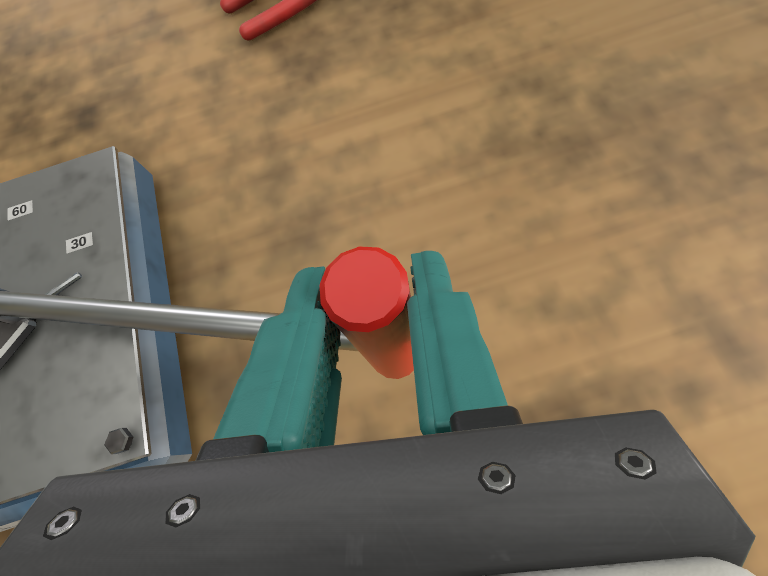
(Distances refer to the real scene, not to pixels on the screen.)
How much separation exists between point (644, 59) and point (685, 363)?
234 mm

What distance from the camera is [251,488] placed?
62mm

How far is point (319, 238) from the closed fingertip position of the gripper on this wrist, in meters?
0.18

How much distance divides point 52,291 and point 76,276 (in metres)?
0.02

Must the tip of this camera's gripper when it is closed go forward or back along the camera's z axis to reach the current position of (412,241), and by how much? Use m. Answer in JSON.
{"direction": "forward", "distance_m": 0.158}

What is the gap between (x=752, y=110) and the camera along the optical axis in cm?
31.5

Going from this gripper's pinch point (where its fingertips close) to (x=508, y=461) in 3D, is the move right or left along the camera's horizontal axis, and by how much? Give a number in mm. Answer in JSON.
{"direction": "right", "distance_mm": 20}

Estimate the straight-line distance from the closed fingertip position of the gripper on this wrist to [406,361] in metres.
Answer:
0.04

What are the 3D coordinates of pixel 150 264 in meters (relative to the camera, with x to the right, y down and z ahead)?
(-0.158, -0.016, 0.297)

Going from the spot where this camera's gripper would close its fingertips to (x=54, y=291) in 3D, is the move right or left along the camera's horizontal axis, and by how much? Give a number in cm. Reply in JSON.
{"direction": "left", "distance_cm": 20.2}

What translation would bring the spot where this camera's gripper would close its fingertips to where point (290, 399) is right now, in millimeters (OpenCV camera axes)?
(-16, 21, -61)

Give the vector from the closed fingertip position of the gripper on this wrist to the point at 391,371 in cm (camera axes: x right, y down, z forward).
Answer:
(0.7, 3.5, 4.2)

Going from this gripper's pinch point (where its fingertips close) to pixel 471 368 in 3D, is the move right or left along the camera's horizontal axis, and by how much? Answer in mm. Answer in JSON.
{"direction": "right", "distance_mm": 22}

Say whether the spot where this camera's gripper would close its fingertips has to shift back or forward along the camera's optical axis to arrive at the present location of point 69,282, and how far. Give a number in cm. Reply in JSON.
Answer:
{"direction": "forward", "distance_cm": 12.2}

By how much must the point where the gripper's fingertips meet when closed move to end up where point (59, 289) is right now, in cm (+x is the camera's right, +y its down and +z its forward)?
(-19.9, -0.1, 12.1)

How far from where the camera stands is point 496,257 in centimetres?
30.1

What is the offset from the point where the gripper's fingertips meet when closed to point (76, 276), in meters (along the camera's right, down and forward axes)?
(-0.189, -0.009, 0.122)

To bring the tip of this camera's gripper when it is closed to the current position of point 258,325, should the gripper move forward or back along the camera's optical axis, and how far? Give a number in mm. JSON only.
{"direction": "forward", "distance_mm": 44}

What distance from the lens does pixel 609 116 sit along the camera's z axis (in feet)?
1.07

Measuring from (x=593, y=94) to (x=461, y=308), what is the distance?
30.4 cm
